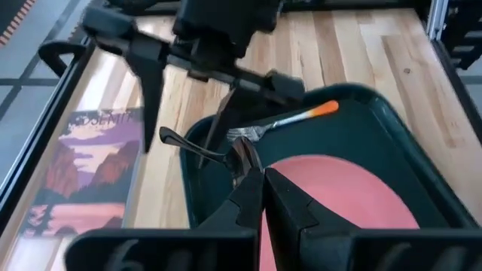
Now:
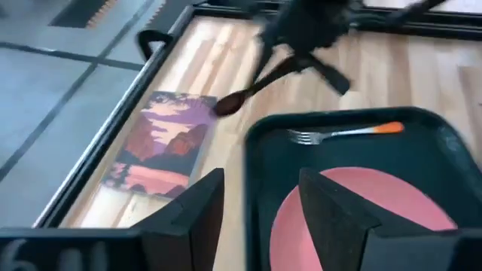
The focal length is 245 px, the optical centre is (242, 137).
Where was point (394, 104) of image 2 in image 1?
[328, 82]
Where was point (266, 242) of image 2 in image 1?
hidden
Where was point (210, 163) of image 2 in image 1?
[148, 181]
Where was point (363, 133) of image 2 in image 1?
[302, 119]
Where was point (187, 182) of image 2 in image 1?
[123, 211]
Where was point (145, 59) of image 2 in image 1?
[58, 75]
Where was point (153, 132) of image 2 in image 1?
[76, 161]
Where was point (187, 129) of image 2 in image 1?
[116, 150]
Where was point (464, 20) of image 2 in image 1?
out of view
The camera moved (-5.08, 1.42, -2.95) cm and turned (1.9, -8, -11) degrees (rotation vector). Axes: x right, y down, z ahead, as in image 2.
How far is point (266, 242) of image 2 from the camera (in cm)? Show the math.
Match in image 1: hidden, so can't triangulate
Estimated depth: about 35.1 cm
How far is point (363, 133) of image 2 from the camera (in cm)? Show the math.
Match in image 1: (302, 119)
Lens distortion: small
With the camera's turn undone = (302, 119) rotated by (-1.9, 8, 11) degrees = (341, 142)
Parallax in x = 341 - 363 = -22 px
Pixels from centre = 341 - 242 = 99 px
Depth = (focal length * move right - pixels from centre * move ahead) / parallax = (245 * (-5.08) - 99 * (-2.95)) / (-22) = (-1244.6 - (-292.05)) / (-22) = -952.55 / (-22) = 43.3 cm
